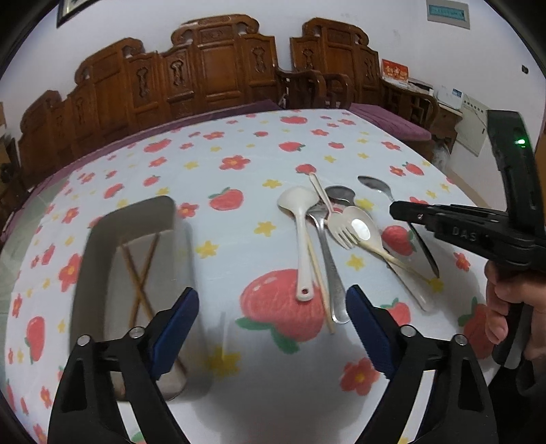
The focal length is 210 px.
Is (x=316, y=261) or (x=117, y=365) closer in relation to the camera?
(x=117, y=365)

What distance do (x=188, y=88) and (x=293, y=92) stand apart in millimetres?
607

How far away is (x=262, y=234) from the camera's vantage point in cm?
24.5

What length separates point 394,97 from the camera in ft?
3.47

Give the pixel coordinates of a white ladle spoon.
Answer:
[300, 219]

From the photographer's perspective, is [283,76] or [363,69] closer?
[283,76]

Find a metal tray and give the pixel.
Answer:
(92, 260)

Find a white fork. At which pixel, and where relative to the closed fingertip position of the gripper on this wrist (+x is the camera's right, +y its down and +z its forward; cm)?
(338, 222), offset (7.4, -4.6, 9.8)

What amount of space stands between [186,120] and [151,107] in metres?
0.28

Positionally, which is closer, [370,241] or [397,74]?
[370,241]

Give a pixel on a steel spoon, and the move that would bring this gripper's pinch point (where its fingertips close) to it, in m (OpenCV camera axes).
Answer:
(328,253), offset (0.060, -0.012, 0.091)

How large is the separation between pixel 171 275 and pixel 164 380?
11.2 centimetres

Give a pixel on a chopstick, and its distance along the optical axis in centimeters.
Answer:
[320, 282], 19.9 centimeters

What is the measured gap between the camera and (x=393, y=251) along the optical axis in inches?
8.75

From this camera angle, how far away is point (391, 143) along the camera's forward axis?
447 millimetres

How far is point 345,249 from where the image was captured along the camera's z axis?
0.745 ft

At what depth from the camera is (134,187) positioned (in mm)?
332

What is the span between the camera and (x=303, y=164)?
354 millimetres

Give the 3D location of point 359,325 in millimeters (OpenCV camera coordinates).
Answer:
(44, 47, 93)

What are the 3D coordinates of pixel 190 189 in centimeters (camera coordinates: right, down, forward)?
(-13.1, -6.9, 31.3)

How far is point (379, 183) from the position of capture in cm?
31.7

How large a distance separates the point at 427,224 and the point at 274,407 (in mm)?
192
